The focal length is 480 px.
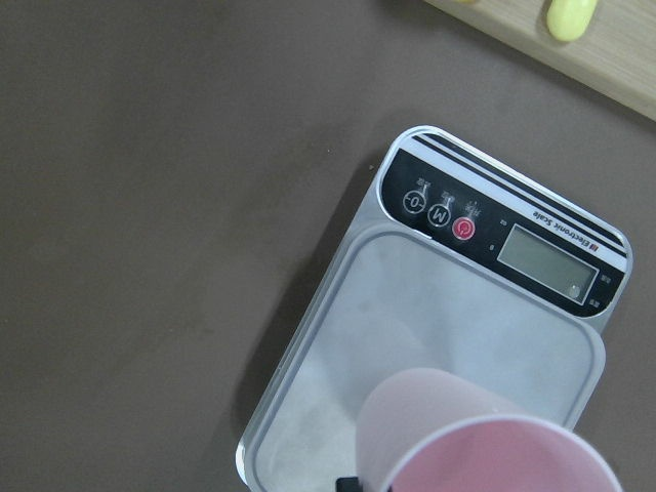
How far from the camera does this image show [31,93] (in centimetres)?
23.8

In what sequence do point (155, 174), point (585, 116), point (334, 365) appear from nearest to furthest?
1. point (334, 365)
2. point (155, 174)
3. point (585, 116)

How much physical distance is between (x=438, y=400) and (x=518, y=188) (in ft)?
0.390

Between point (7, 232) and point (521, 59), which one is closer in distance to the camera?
point (7, 232)

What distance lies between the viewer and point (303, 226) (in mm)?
256

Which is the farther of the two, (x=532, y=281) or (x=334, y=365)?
(x=532, y=281)

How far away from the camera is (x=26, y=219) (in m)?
0.240

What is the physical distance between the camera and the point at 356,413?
0.226m

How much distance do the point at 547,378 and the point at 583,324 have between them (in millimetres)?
33

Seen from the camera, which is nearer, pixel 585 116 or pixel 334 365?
pixel 334 365

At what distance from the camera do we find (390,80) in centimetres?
25.7

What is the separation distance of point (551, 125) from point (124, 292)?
0.820 feet

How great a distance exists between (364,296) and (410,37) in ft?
0.468

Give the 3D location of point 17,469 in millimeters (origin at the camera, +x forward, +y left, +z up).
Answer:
(246, 162, -115)

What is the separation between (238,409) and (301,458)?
0.050m

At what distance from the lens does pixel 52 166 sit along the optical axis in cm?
24.0

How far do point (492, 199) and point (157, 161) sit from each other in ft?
0.569

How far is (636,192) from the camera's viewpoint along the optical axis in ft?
0.908

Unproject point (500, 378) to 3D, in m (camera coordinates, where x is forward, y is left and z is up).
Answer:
(0.233, -0.084, -0.063)

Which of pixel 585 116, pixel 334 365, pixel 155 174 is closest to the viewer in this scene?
pixel 334 365

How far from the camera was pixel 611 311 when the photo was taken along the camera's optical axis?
0.256 metres

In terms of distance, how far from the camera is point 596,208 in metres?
0.274

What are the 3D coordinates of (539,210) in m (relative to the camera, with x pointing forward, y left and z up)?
(0.249, -0.110, 0.020)
